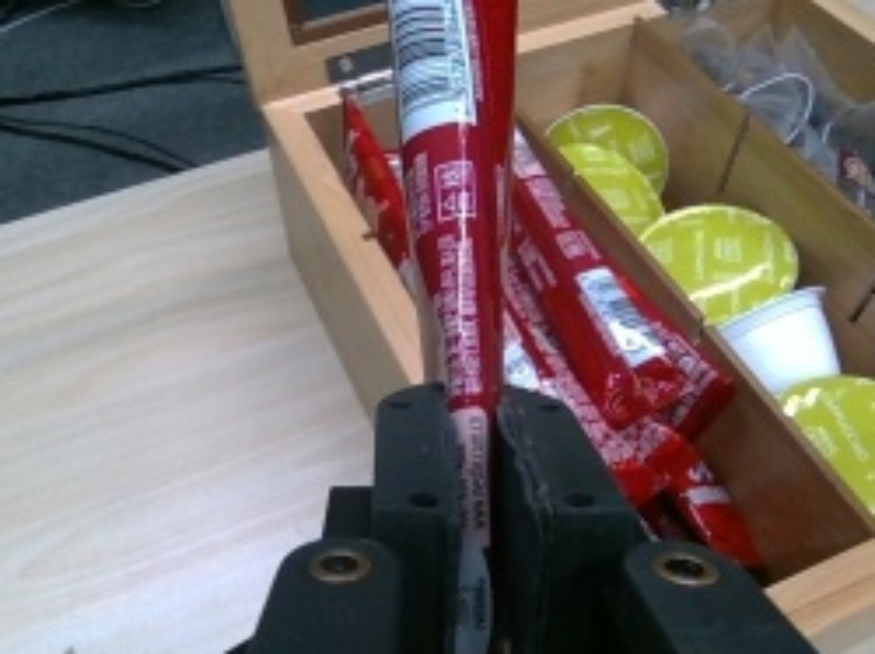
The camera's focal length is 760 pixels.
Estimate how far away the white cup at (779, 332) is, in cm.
22.9
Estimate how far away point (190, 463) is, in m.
0.273
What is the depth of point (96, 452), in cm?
27.8
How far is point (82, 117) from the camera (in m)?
1.468
